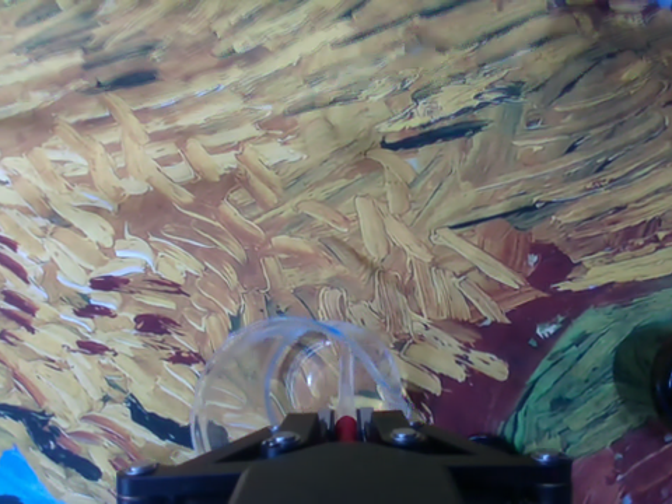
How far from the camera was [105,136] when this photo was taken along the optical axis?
0.40 metres

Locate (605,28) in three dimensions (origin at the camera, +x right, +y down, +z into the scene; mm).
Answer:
(156, -129, 362)

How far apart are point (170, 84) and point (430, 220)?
0.18 meters

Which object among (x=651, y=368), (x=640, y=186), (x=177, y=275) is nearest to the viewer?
(x=651, y=368)

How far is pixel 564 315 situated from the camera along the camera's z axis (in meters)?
0.35

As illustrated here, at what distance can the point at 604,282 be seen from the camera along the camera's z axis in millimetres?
350

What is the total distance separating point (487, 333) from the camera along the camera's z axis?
0.36 metres

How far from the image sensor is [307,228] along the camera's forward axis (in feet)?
1.25

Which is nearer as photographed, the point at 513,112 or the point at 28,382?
the point at 513,112

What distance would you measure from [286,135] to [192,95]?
0.07 metres

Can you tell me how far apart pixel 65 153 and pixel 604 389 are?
35.3 cm

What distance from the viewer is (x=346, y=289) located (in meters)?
0.37

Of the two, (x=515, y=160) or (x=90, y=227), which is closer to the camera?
(x=515, y=160)

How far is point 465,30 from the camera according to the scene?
375 mm

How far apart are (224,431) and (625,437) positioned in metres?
0.23

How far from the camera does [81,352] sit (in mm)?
396

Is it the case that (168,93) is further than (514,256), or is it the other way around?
(168,93)

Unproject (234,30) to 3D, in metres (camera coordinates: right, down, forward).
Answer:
(-0.063, -0.139, 0.397)

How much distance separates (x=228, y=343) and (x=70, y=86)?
0.20m

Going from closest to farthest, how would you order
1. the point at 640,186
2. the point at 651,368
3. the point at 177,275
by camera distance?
the point at 651,368
the point at 640,186
the point at 177,275

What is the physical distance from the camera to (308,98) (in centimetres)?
38.6

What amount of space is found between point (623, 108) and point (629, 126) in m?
0.01

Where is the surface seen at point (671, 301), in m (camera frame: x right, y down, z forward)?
(0.184, 0.027, 0.344)
